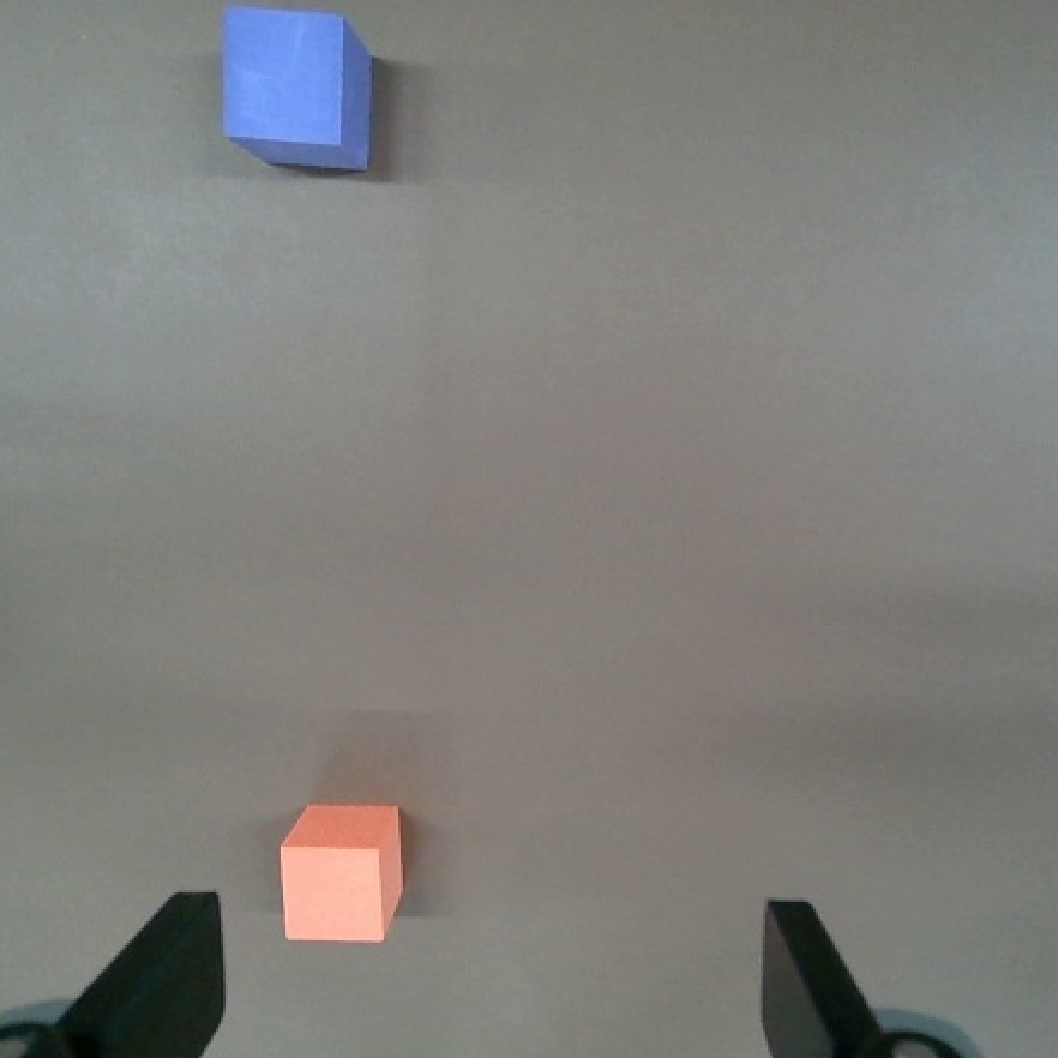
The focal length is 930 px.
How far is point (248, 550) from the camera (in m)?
0.572
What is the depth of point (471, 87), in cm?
51.2
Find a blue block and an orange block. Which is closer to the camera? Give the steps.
Blue block: at (298, 65), depth ≈ 45.6 cm
Orange block: at (341, 852), depth ≈ 55.5 cm
Depths: 45.6 < 55.5
Answer: blue block
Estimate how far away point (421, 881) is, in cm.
61.9
